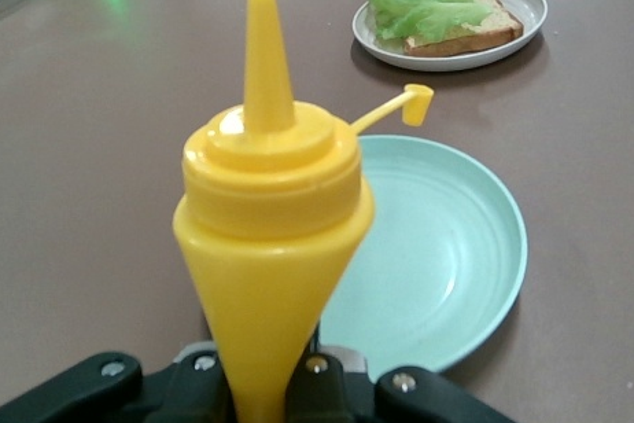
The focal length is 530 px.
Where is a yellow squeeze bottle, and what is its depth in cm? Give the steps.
Location: (273, 213)
Edges: (185, 194), (348, 261)
Apparent size = √((348 − 185)² + (261 − 194)²) = 176 px
Actual size ≈ 3.3 cm
Depth = focal length × actual size / apparent size = 530 × 3.3 / 176 = 9.9 cm
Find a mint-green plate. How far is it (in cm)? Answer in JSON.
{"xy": [432, 280], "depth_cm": 31.7}
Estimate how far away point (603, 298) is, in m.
0.296
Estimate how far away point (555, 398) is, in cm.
25.8
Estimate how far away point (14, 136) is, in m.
0.566
